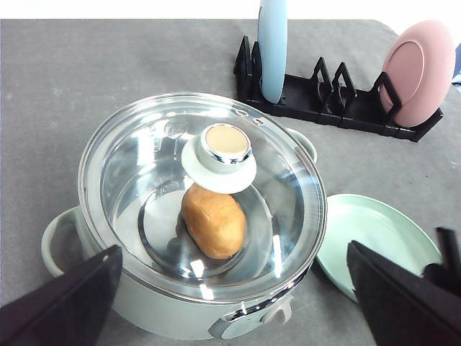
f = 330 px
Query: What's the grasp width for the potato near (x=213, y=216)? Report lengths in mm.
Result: 87 millimeters
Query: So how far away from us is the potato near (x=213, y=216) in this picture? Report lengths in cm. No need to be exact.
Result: 35 centimeters
